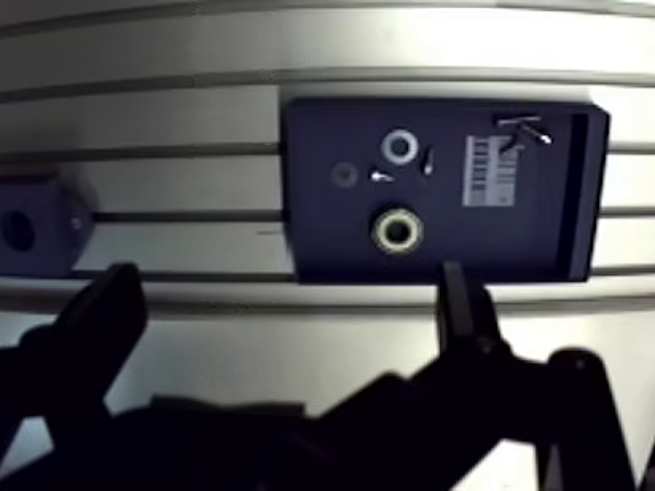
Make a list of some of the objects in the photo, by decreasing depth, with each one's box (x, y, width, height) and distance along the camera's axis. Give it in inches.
1. silver metal washer: [371, 209, 53, 46]; 16.9 in
2. dark blue plastic part: [284, 97, 325, 187]; 16.4 in

